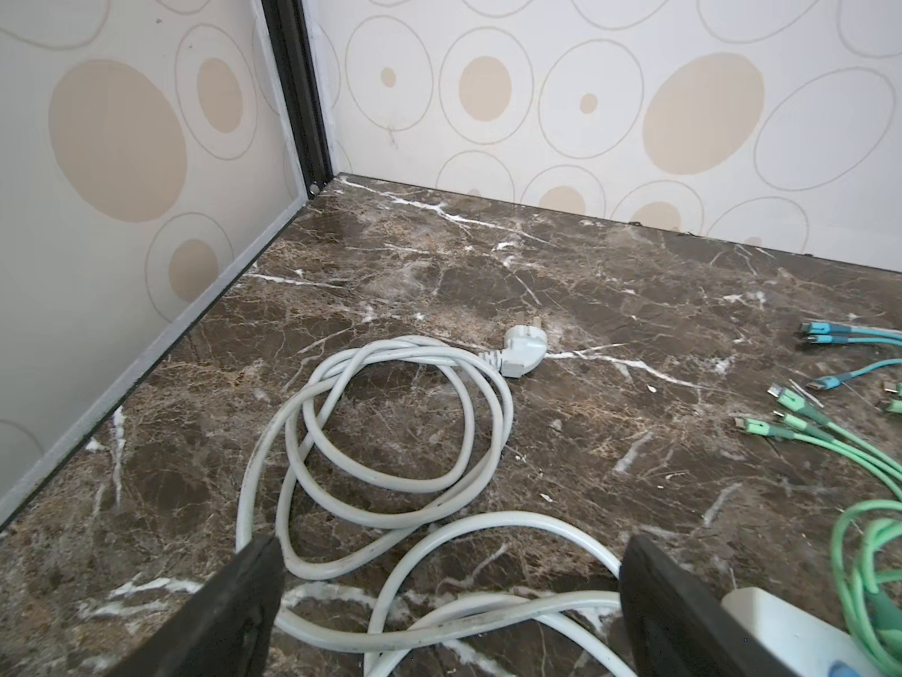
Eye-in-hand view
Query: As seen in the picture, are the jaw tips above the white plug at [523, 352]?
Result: No.
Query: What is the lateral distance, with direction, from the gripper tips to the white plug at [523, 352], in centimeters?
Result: That's 5.6 cm right.
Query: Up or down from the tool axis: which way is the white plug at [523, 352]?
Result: Move the gripper down.
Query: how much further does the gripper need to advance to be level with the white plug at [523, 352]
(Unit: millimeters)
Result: 181 mm along the approach axis.
